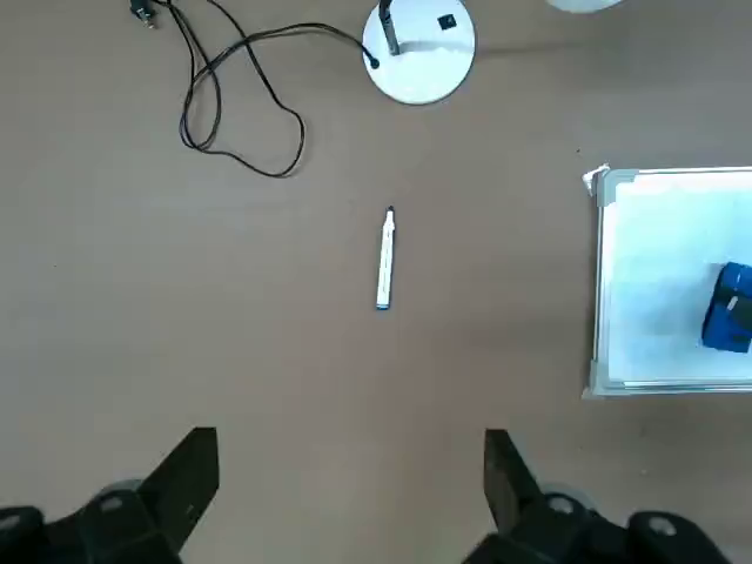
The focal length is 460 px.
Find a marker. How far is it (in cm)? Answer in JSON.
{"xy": [384, 260], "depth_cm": 60.1}
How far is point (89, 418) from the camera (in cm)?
65.4
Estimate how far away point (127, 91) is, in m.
0.59
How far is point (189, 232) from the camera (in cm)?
61.4
